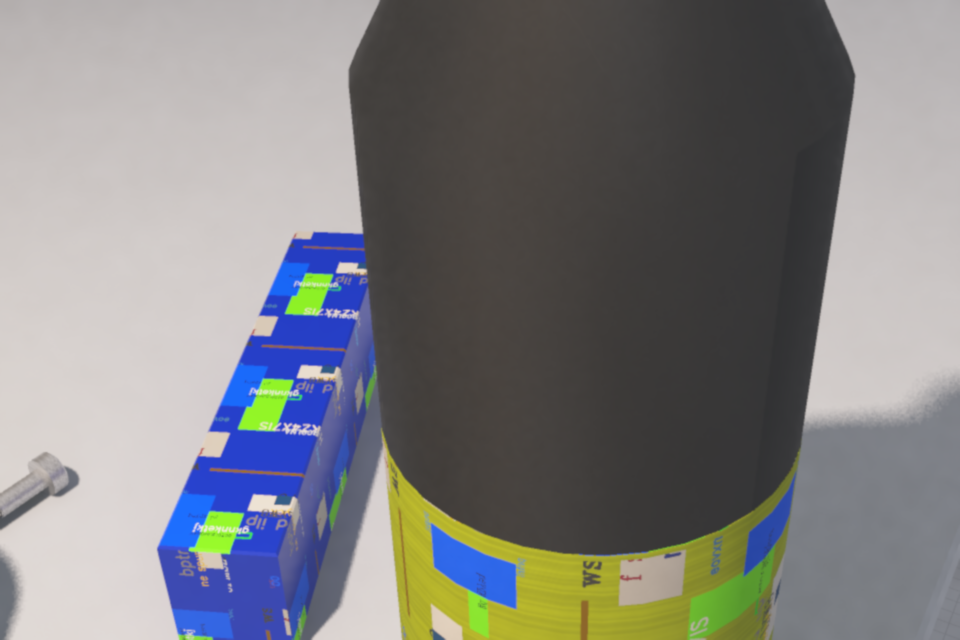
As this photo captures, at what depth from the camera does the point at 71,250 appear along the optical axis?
0.621 meters

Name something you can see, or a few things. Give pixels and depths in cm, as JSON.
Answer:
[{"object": "box", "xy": [276, 453], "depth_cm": 42.9}]

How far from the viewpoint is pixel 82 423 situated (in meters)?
0.517

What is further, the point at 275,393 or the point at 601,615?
the point at 275,393

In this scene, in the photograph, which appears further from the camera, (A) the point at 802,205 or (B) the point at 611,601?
(B) the point at 611,601

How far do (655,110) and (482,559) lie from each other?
0.323 feet

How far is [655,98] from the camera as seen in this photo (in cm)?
19.3

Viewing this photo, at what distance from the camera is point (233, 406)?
0.449 metres

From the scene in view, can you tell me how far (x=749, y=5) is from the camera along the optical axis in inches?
7.76

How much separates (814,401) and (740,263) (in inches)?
12.65

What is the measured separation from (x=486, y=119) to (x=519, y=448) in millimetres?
61

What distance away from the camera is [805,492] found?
47.3 cm

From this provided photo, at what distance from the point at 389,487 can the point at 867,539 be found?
239mm

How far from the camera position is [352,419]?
490 mm

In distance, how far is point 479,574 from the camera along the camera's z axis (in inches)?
9.97

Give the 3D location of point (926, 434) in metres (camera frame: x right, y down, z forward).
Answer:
(0.169, 0.043, 0.497)

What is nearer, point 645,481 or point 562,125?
point 562,125

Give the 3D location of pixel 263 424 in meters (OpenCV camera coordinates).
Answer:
(-0.073, 0.035, 0.441)
